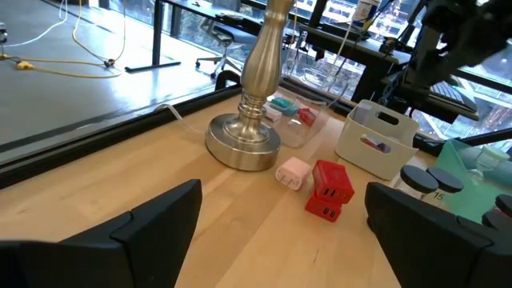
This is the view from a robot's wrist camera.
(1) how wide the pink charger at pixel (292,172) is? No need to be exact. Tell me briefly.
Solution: That'd be about 0.04 m.
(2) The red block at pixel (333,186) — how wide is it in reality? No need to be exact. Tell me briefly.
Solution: That'd be about 0.05 m.
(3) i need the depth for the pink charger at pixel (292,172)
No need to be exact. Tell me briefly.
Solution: It's roughly 0.39 m from the lens.
